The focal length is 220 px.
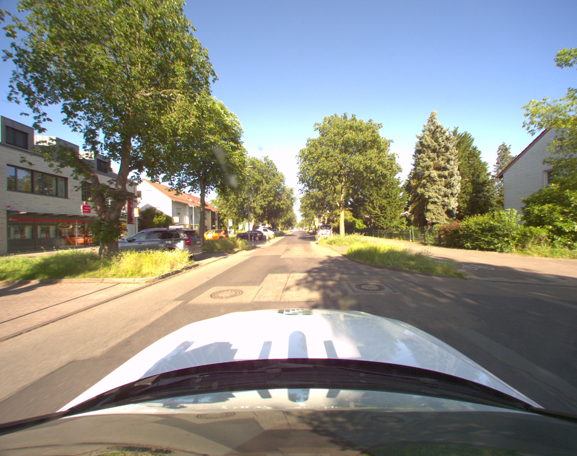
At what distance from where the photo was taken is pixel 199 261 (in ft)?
37.8

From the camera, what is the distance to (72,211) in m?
19.3

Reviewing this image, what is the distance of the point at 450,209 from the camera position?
2651 cm

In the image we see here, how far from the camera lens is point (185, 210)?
4056 cm

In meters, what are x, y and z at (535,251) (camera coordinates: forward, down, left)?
(9.19, 1.06, -10.35)

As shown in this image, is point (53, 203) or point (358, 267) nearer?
point (358, 267)

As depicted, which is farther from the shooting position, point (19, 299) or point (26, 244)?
point (26, 244)

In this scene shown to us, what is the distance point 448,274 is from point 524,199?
7.72m

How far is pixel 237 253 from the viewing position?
1553 centimetres

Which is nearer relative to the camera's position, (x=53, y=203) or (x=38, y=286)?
(x=38, y=286)

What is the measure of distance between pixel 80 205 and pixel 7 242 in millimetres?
6145

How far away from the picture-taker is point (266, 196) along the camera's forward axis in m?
33.5

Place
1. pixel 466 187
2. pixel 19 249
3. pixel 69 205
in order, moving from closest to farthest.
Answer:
pixel 19 249
pixel 69 205
pixel 466 187

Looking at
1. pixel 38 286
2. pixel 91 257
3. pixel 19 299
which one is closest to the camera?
pixel 19 299

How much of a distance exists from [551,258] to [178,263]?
14599 millimetres

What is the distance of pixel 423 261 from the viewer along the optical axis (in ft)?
26.2

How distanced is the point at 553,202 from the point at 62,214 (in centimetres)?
3197

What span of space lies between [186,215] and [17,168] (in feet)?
81.8

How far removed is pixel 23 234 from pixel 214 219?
38.6 m

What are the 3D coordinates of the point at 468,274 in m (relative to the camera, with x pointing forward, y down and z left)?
(6.80, 1.50, -5.52)

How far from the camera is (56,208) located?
1810 cm

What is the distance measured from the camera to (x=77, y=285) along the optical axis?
6422 mm

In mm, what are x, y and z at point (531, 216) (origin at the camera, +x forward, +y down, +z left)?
(9995, -455, -11076)
